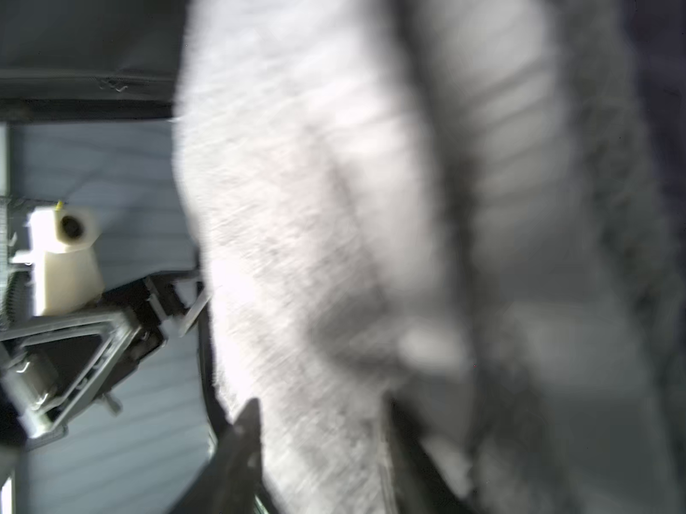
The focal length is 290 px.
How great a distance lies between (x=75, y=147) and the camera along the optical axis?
536mm

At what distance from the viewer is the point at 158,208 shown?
2.095 ft

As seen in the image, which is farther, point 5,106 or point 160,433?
point 160,433

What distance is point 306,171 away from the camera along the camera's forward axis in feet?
0.262

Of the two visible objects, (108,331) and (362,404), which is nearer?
(362,404)

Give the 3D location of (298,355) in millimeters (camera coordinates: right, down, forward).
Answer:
(-18, 36, 113)

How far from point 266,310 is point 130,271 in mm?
663

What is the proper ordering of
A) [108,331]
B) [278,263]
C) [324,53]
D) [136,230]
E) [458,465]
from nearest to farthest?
[324,53], [458,465], [278,263], [108,331], [136,230]

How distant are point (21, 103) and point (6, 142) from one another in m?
0.431

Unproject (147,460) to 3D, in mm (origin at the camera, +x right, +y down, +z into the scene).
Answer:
(-459, 448, 652)

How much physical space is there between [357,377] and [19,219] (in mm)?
712

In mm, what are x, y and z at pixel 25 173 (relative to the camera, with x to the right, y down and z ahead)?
(-595, -146, 492)

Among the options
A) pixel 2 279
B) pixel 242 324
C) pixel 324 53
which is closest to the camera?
pixel 324 53

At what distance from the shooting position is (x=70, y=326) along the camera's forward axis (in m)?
0.164

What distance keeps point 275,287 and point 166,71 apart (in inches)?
9.71

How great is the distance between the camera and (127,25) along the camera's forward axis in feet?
0.590

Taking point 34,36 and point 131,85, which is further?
point 131,85

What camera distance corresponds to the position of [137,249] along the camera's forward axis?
616 mm

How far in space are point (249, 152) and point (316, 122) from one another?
0.123ft

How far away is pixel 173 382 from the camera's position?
68.0cm

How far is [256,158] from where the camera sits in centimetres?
9.4

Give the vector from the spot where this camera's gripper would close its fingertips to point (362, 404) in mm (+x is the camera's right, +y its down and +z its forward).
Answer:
(14, -2, 4)

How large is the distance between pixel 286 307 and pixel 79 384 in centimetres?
15.9

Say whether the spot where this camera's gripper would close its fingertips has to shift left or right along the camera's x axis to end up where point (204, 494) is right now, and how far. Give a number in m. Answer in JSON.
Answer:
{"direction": "left", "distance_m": 0.021}

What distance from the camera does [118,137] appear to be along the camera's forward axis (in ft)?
1.908

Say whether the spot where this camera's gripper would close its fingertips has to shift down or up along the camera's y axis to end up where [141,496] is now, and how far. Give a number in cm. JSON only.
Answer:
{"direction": "down", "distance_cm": 47.4}

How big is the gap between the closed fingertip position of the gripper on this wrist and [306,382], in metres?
0.019
